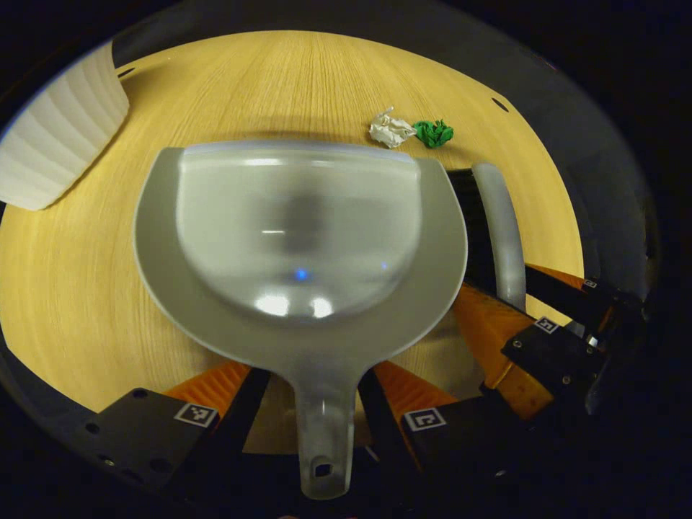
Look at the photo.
[request] Please report the distance between the lens and the dustpan at (300, 246). [meters] Leave out the unit.
[reply] 0.135
[request] In this picture, how far from the camera is the spot at pixel (281, 198)? [meters] Leave out the unit.
[reply] 0.131
[request] Please tell me the depth of the spot at pixel (330, 211) as seen from the camera. [meters] Leave out the unit.
[reply] 0.140
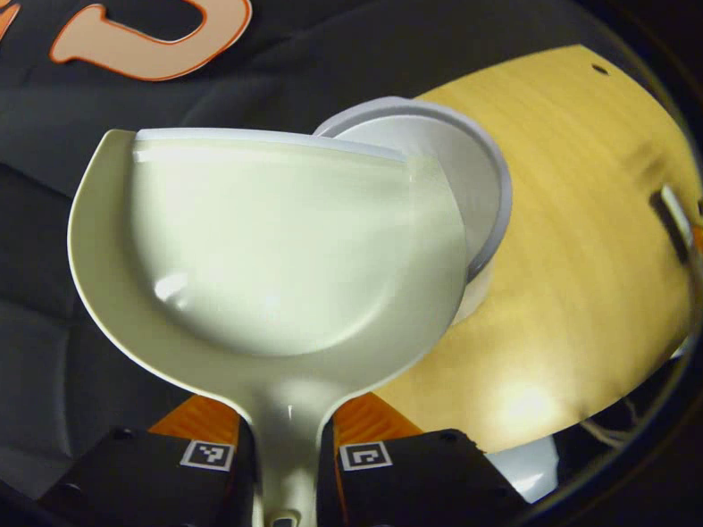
[request] Please report the distance between the lens and the spot at pixel (277, 187). [meters] Leave out the unit.
[reply] 0.132
[request] In this picture, how far from the camera is the spot at pixel (179, 183)? [meters] Leave out the unit.
[reply] 0.116
[request] Please tell me the depth of the spot at pixel (254, 437) as seen from the camera. [meters] Leave out the unit.
[reply] 0.086
